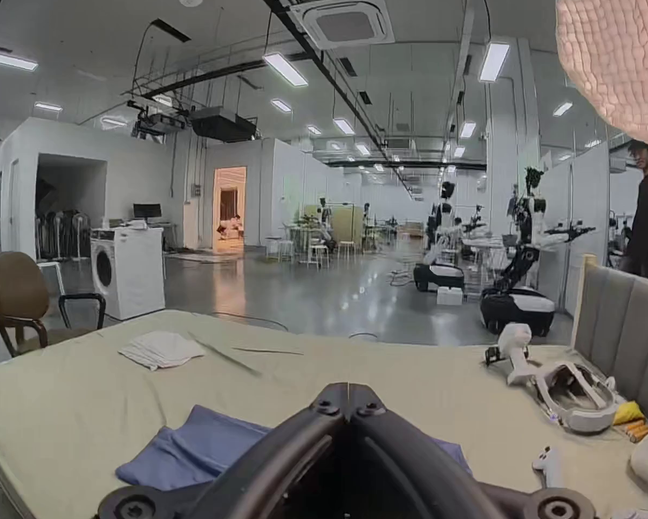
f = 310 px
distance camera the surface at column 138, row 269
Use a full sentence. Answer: From where the picture was taken, the surface at column 138, row 269 is about 262.9 centimeters away.
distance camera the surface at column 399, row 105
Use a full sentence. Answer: From where the picture was taken, the surface at column 399, row 105 is about 806.8 centimeters away.
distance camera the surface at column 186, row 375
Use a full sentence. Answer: From where the picture was taken, the surface at column 186, row 375 is about 85.7 centimeters away.
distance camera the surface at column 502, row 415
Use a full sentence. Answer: From where the picture was taken, the surface at column 502, row 415 is about 64.2 centimeters away.
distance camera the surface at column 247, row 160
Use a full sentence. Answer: From where the picture was taken, the surface at column 247, row 160 is about 764.1 centimeters away.
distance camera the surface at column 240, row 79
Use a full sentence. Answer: From where the picture was taken, the surface at column 240, row 79 is about 705.9 centimeters away.
